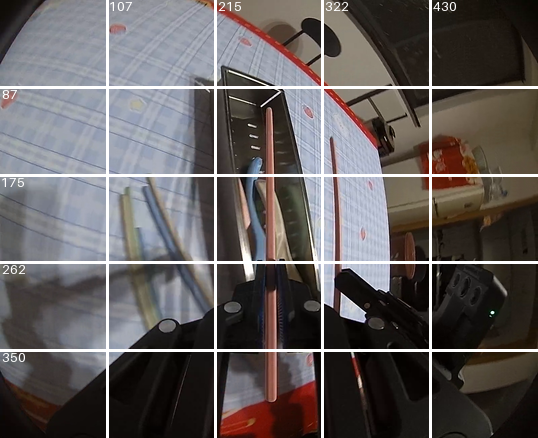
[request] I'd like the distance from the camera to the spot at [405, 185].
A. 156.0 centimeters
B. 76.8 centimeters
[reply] A
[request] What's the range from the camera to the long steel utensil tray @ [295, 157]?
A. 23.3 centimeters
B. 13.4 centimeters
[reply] A
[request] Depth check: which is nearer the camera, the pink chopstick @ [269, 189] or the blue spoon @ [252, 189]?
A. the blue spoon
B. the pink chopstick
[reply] B
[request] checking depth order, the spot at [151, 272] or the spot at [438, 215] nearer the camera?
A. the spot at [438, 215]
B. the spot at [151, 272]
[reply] B
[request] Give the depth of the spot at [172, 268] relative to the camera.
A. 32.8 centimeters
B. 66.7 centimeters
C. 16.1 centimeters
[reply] C
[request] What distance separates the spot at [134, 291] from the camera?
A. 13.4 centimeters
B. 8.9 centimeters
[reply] A
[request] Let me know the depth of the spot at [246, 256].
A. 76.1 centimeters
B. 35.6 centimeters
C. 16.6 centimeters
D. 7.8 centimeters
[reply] C
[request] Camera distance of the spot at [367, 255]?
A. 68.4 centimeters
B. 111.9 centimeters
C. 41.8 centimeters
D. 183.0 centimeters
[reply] C
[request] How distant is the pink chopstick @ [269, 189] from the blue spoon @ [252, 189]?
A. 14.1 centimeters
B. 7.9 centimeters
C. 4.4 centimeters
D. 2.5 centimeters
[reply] B
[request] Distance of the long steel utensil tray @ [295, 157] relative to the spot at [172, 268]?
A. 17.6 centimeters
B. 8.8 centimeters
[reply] A
